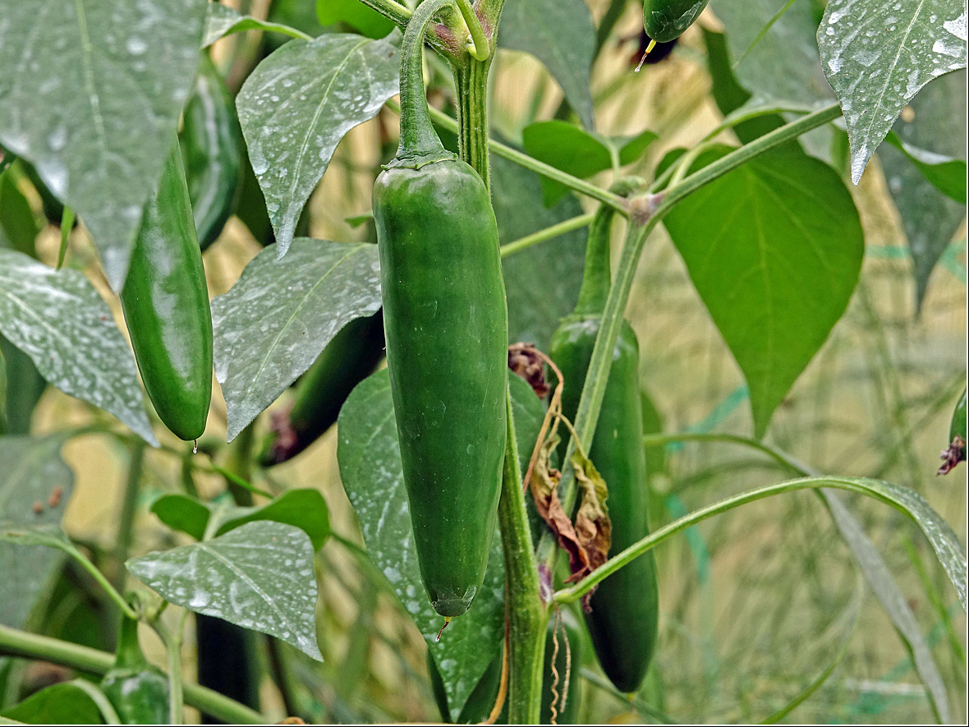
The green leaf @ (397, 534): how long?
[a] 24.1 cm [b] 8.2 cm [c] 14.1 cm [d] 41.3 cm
b
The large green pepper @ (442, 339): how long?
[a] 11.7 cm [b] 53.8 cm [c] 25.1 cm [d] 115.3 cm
a
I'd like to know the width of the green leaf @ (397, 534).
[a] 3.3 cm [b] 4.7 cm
b
